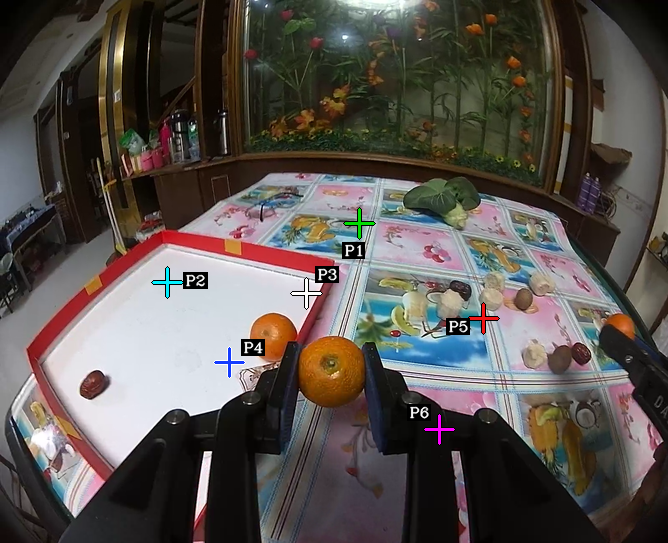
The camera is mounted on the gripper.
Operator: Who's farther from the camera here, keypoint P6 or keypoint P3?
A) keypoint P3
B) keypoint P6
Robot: A)
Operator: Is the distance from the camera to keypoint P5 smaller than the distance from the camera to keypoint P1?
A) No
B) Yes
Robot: B)
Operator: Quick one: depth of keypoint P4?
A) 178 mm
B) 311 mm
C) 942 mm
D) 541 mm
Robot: A)
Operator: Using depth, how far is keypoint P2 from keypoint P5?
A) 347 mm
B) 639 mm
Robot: A)
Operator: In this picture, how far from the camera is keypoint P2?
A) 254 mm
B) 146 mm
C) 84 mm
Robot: A)
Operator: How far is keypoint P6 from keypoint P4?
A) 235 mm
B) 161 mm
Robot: B)
